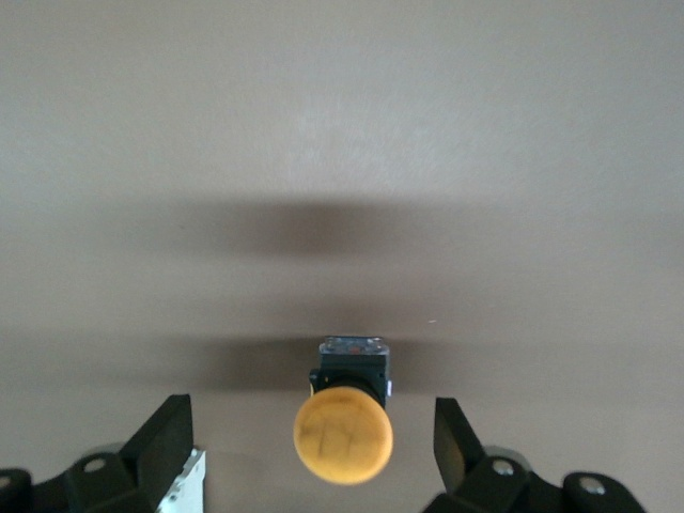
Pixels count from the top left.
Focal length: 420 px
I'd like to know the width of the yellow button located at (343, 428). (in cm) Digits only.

3.8

